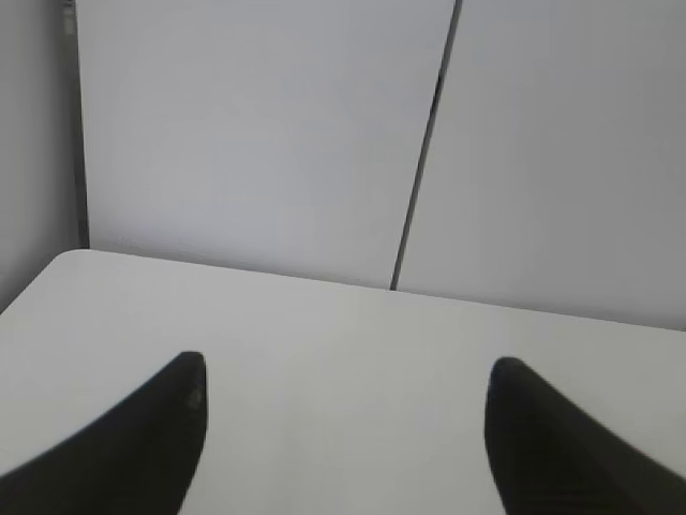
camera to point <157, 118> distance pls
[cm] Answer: 57.3 cm.
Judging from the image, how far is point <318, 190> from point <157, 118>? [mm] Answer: 193 mm.
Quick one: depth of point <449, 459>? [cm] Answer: 44.7 cm.
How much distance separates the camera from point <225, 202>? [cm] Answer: 62.6 cm.
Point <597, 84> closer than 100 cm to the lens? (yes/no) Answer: Yes.
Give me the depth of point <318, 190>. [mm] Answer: 618 mm.
